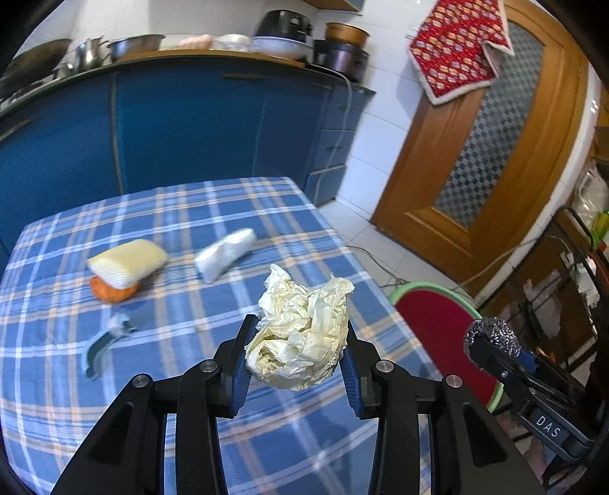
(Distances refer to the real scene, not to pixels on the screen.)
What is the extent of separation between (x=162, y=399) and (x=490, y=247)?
1.47 metres

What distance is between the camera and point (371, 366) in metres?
0.08

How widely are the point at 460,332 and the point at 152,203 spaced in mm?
579

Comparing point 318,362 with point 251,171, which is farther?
point 251,171

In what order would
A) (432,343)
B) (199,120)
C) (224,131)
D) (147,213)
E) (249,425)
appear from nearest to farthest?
(249,425) → (147,213) → (432,343) → (199,120) → (224,131)

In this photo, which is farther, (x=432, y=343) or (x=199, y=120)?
(x=199, y=120)

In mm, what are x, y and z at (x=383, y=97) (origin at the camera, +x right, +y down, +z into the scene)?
(471, -909, 1015)

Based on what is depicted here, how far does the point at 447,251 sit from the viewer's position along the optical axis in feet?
3.85

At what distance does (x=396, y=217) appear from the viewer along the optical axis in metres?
1.28

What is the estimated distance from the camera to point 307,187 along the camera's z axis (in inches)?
46.45

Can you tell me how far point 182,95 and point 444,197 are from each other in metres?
1.25

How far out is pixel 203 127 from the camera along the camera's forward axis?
53.7 cm

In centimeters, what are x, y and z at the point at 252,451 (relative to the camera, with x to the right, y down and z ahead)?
(-3.5, 14.5, 13.2)

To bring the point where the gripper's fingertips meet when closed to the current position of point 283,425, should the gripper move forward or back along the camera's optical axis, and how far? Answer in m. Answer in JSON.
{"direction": "forward", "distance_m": 0.022}

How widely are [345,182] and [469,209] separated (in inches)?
31.65

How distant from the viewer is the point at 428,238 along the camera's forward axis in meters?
1.22

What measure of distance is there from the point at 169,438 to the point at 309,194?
1243 millimetres

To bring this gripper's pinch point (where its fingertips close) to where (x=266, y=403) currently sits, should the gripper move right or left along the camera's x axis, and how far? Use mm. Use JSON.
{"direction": "left", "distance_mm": 26}

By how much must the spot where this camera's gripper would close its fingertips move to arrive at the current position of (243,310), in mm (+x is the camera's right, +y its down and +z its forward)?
(-54, 15, 93)

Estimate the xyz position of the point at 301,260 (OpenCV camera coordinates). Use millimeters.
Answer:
(3, 0, 289)

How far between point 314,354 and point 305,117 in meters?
0.96

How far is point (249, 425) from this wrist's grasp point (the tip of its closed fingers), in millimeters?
103

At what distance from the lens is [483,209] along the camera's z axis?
0.94 m

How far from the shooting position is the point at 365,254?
1229 millimetres

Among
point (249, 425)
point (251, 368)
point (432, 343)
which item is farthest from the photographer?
point (432, 343)

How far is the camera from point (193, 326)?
0.20 meters

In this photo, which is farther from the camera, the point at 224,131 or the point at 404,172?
the point at 404,172
